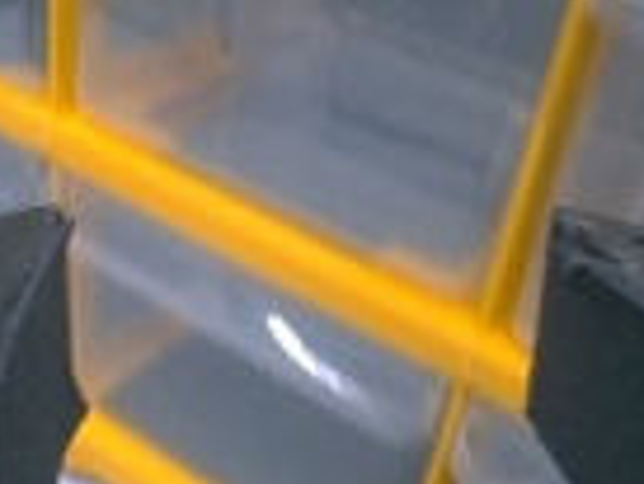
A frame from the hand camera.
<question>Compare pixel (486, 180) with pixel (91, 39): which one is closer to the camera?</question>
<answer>pixel (486, 180)</answer>
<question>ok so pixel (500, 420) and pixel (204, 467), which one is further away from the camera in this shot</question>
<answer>pixel (204, 467)</answer>
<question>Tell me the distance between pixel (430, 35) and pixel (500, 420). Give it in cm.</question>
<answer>7.5 centimeters</answer>
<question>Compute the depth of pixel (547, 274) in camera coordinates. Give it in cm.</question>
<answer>11.0 centimeters</answer>
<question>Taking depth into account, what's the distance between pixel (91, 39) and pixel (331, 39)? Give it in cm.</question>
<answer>7.0 centimeters</answer>
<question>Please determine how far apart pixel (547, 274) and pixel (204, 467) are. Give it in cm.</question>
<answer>19.2 centimeters</answer>
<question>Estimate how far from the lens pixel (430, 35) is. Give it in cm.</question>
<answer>18.9 centimeters</answer>
